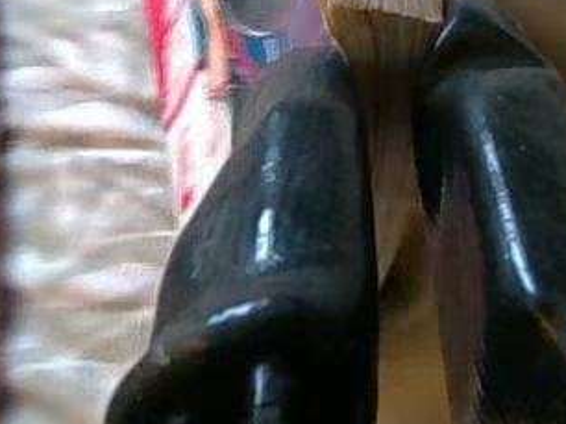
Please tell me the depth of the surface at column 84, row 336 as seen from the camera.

240 millimeters.

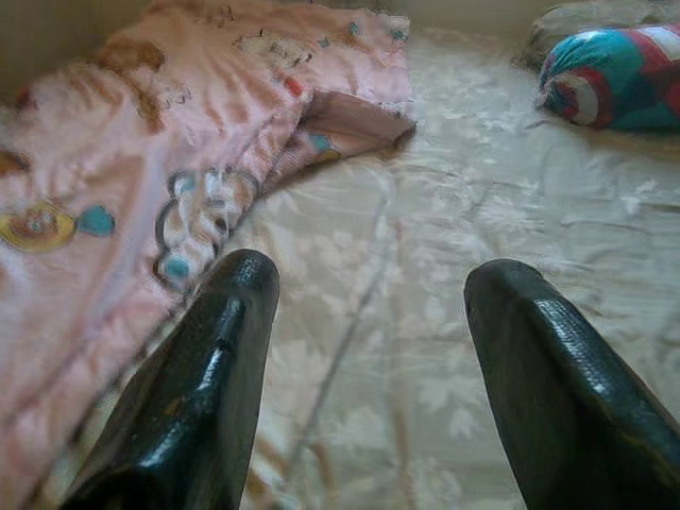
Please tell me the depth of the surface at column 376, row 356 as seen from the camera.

441 millimeters.

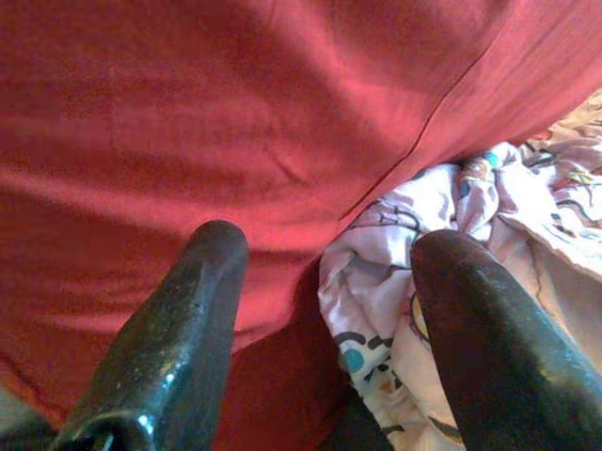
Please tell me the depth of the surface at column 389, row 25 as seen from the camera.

137 millimeters.

